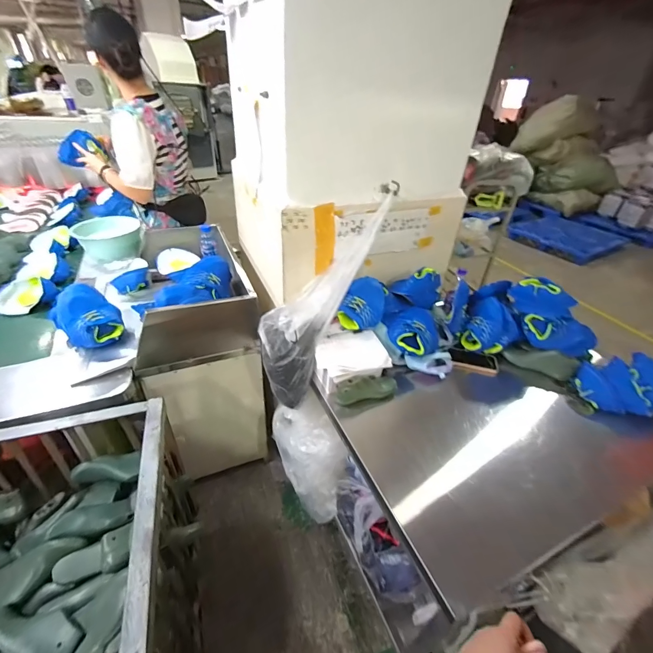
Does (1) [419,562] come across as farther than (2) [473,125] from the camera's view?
No

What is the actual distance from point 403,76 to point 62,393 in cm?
142.3

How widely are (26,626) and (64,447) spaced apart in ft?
1.291

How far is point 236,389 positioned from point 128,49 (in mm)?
1287

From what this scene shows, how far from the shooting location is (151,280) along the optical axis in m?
1.521

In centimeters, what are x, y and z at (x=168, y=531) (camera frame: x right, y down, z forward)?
(-36.7, 47.6, 78.4)

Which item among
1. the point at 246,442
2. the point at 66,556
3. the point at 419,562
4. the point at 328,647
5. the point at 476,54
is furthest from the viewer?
the point at 246,442

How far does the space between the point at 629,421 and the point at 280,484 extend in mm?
1308

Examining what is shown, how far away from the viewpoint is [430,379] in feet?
3.444

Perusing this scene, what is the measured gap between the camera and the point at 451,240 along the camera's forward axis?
1228mm

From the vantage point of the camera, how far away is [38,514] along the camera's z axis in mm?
901

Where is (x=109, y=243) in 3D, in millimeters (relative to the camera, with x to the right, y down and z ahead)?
(-1154, -441, 1795)

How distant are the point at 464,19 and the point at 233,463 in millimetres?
1759

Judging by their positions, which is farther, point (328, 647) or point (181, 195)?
point (181, 195)

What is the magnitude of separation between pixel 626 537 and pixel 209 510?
56.23 inches

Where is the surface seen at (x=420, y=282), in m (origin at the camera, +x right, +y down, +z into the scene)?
(0.292, -0.136, 1.048)

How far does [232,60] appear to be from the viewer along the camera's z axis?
1.147m

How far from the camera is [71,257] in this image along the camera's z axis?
176.1cm

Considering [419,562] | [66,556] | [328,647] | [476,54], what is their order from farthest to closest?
[328,647] > [476,54] > [66,556] > [419,562]

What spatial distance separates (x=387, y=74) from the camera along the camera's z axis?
92.3cm

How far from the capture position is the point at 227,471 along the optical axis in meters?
1.535

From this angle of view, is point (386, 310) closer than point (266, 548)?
Yes

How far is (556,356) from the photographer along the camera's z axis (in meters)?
1.040
